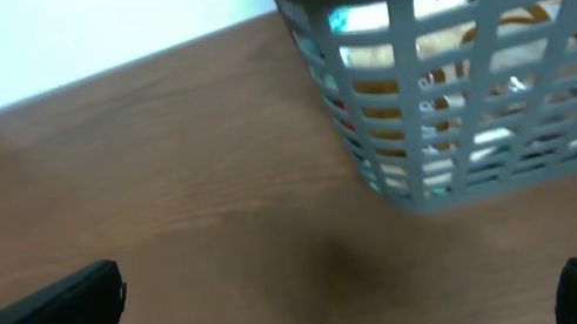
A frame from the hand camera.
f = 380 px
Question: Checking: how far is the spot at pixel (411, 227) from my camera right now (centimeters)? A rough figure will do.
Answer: 35 centimeters

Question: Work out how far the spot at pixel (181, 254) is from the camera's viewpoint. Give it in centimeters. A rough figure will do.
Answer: 40 centimeters

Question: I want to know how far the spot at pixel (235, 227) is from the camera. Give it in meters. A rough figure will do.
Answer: 0.40 meters

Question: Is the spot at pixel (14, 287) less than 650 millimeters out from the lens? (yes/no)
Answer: yes

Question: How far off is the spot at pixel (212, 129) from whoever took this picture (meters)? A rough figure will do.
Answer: 0.49 meters

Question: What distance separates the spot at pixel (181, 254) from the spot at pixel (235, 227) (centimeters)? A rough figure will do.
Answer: 6 centimeters

